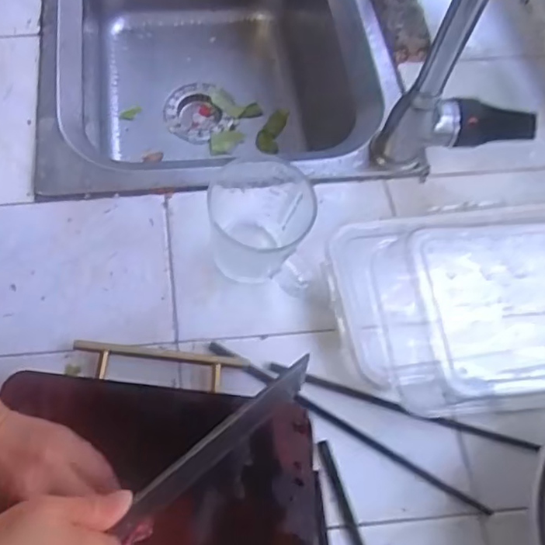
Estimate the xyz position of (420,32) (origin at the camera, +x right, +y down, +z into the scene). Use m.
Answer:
(0.175, -0.290, 0.726)

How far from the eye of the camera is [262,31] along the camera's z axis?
3.062 feet

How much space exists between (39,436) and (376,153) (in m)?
0.42

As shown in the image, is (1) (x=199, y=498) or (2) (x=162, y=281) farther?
(2) (x=162, y=281)

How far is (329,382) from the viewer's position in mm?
548

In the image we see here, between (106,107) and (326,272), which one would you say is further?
(106,107)

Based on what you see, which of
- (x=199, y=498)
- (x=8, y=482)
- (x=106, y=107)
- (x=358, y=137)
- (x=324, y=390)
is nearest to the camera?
(x=8, y=482)

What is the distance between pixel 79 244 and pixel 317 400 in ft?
0.83

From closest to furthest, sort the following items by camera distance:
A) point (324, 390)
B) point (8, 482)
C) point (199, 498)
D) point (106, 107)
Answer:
point (8, 482) → point (199, 498) → point (324, 390) → point (106, 107)

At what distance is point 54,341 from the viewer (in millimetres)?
529

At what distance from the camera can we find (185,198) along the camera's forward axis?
0.59 metres

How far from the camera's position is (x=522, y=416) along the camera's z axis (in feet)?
1.85

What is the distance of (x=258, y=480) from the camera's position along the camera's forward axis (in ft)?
1.61

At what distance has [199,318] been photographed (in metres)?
0.55

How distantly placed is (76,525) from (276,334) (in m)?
0.24

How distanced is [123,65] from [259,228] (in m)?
0.48

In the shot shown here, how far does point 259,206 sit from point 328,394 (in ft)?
0.61

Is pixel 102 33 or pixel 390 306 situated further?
pixel 102 33

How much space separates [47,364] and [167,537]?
0.17 metres

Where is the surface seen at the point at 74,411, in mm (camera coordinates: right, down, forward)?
(-163, 111, 499)

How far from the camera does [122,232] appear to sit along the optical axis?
572mm

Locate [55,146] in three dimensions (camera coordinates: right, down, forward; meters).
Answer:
(-0.223, -0.129, 0.585)

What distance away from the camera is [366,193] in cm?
63.1
